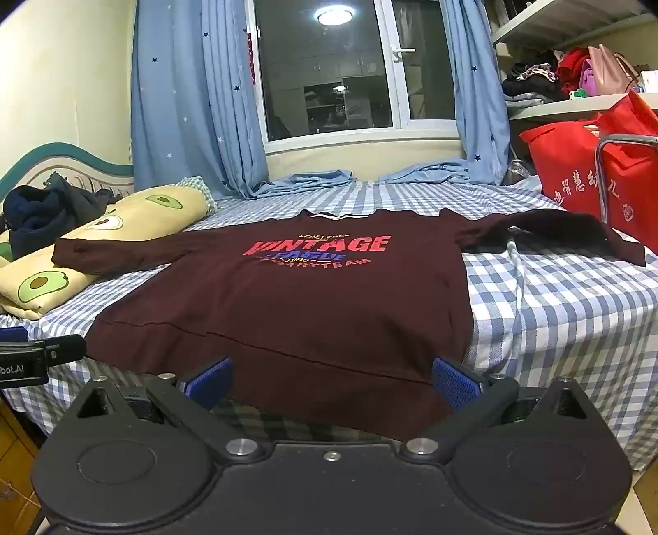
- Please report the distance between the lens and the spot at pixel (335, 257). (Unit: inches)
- Looks like 20.2 inches.
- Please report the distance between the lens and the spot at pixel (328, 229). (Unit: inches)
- Looks like 27.5 inches.
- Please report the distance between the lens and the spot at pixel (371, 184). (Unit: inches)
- Looks like 58.9 inches.
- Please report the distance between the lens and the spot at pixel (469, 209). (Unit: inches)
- Looks like 30.4 inches.
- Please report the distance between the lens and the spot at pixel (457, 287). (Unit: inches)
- Looks like 12.7 inches.
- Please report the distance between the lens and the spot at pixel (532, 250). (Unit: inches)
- Looks like 17.4 inches.
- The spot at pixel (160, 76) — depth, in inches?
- 54.1 inches or so.
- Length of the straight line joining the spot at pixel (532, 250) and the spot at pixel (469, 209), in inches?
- Roughly 14.3 inches in a straight line.
